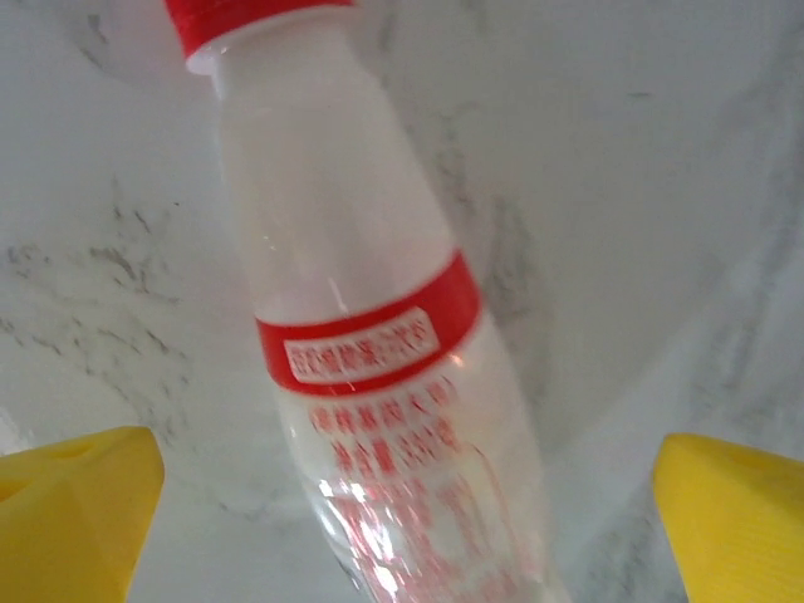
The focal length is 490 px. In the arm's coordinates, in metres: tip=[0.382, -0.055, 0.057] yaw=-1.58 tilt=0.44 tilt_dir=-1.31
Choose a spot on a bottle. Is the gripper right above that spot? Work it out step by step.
Bottle: pixel (403, 411)
Where the gripper would land: (405, 452)
Gap right in the image ~ -0.003 m
Gap up in the image ~ 0.014 m
Image right, in the arm's axes = (cos(yaw), sin(yaw)) = (cos(-1.58), sin(-1.58)) = (-0.009, -1.000)
Image up, in the arm's axes = (-sin(yaw), cos(yaw)) = (1.000, -0.009)
Move = gap right * image right + gap up * image up = -0.003 * (-0.009, -1.000) + 0.014 * (1.000, -0.009) = (0.014, 0.003) m
New position = tip + move = (0.382, -0.055) + (0.014, 0.003) = (0.396, -0.052) m
Distance to move = sqrt(0.014**2 + 0.003**2) = 0.014 m
Lined up (within 0.02 m)? 0.014 < 0.02, so yes
